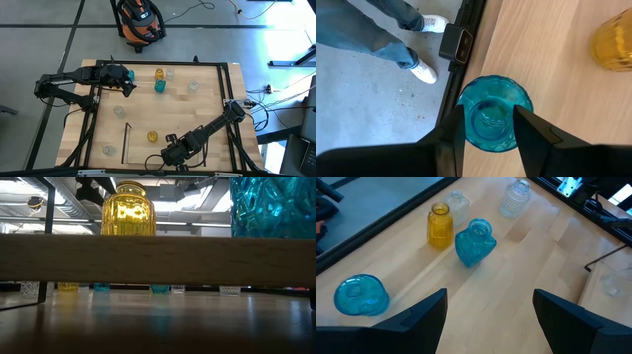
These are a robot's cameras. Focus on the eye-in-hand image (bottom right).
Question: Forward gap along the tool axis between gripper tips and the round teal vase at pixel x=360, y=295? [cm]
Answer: 12.2 centimetres along the approach axis.

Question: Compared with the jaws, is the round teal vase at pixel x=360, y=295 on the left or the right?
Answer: It's left for the round teal vase at pixel x=360, y=295.

